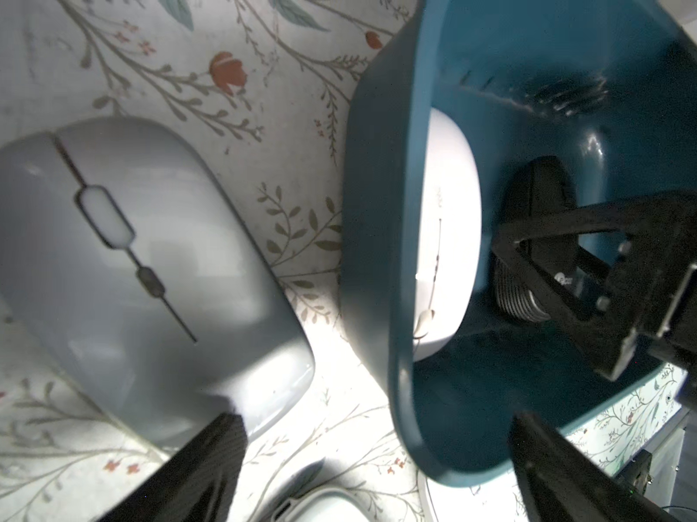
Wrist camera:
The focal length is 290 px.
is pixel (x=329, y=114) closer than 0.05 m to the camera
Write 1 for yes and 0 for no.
0
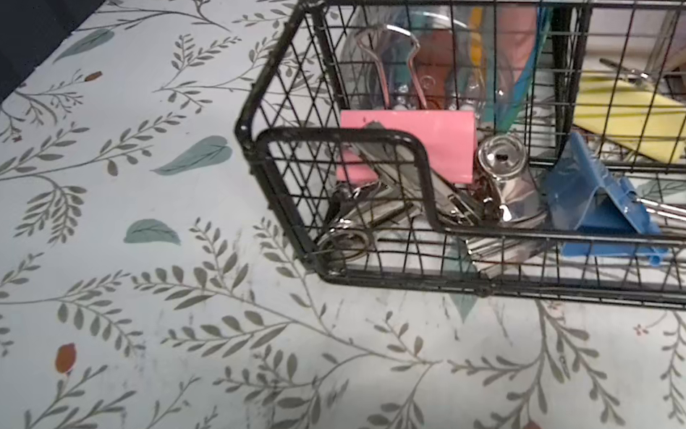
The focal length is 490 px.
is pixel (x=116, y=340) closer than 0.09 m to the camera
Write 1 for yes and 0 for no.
0
